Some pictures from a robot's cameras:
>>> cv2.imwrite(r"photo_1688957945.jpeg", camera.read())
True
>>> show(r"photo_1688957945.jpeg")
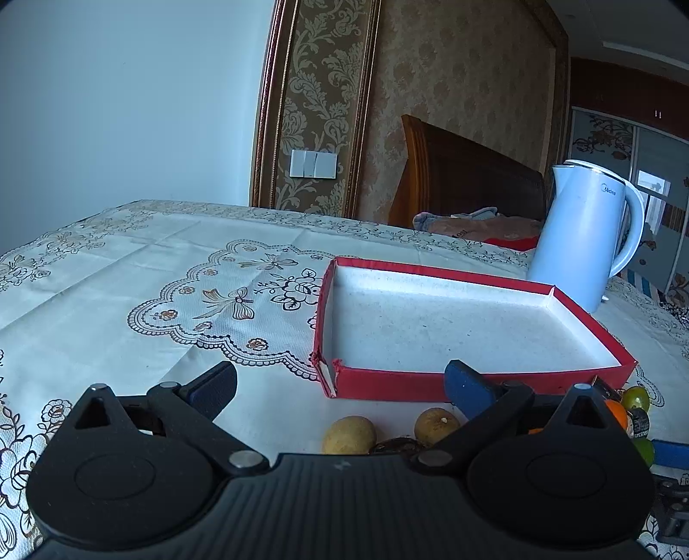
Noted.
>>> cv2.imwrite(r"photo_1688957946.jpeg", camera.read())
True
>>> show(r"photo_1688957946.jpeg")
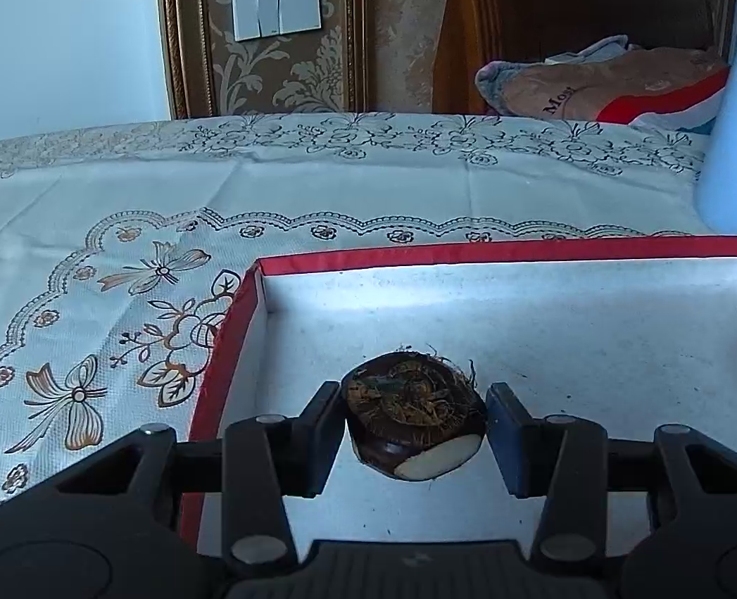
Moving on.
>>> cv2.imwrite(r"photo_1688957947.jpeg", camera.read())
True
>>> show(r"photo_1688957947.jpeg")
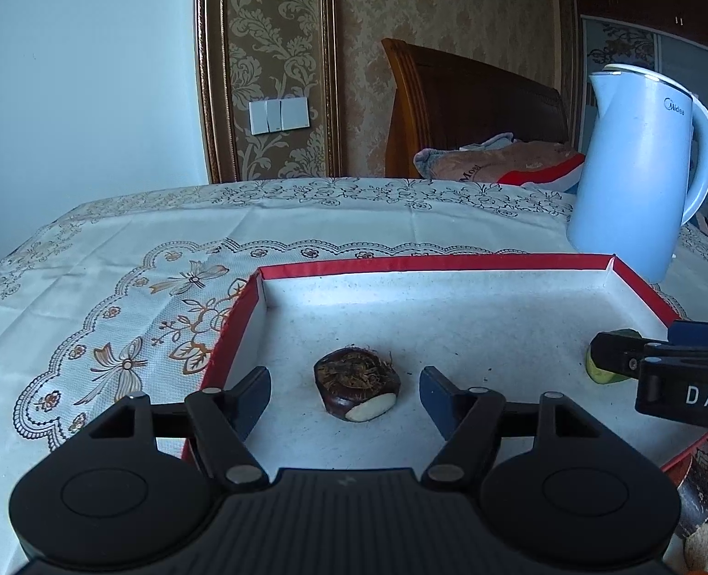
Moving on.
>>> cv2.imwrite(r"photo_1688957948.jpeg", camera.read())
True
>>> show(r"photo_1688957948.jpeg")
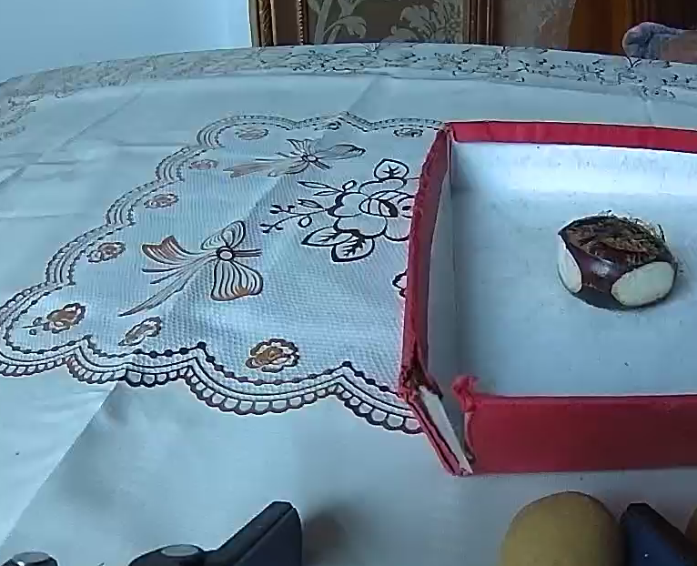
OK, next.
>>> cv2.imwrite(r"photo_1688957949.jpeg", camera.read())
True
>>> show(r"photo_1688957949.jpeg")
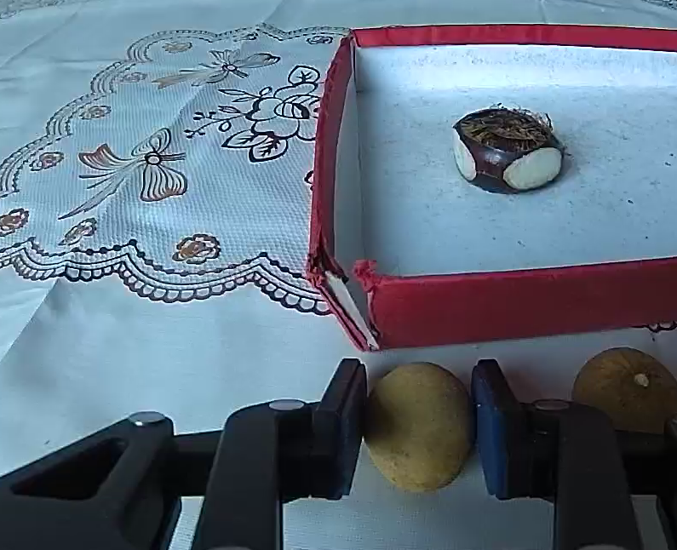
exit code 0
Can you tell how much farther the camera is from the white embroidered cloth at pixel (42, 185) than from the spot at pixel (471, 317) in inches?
4.2 inches.
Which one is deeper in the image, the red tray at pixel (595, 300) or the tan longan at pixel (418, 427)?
The red tray.
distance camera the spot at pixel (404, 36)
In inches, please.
12.2 inches.
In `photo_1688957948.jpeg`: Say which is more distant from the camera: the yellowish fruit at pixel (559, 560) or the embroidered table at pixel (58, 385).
The embroidered table.
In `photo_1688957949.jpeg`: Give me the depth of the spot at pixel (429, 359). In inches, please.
7.2 inches.
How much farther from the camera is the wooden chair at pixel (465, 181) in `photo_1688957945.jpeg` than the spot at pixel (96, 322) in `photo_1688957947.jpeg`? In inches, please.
47.9 inches.
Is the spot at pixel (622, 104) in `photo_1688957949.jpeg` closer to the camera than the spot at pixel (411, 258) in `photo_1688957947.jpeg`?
No.
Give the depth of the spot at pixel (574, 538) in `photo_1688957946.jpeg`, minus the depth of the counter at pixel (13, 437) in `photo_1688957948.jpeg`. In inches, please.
-5.5 inches.
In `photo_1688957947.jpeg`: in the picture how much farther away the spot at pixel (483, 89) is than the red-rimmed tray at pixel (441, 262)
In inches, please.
40.1 inches.
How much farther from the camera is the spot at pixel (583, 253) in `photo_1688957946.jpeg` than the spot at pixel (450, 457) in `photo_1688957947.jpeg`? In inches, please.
8.5 inches.
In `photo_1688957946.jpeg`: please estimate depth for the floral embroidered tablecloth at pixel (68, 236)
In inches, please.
14.7 inches.
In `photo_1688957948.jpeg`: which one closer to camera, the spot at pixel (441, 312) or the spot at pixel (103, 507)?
The spot at pixel (103, 507).
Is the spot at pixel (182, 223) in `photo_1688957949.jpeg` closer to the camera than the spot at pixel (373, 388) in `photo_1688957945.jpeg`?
No.
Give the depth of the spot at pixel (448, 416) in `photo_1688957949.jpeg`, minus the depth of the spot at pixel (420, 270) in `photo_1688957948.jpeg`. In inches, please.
-3.0 inches.
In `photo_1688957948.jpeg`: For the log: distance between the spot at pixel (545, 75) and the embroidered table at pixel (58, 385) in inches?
17.6 inches.
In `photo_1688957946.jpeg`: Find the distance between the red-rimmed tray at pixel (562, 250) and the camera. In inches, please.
11.0 inches.
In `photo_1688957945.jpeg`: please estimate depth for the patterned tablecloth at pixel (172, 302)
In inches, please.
11.6 inches.
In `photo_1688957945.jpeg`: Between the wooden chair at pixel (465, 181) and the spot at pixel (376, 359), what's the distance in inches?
57.2 inches.
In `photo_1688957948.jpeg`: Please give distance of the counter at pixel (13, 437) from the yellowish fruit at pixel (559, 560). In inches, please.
6.8 inches.
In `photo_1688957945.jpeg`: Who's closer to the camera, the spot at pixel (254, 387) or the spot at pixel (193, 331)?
The spot at pixel (254, 387).
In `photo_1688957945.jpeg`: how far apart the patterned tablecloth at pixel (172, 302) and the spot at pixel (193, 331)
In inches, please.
2.4 inches.
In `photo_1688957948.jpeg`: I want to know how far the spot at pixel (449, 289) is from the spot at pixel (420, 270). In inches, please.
1.3 inches.
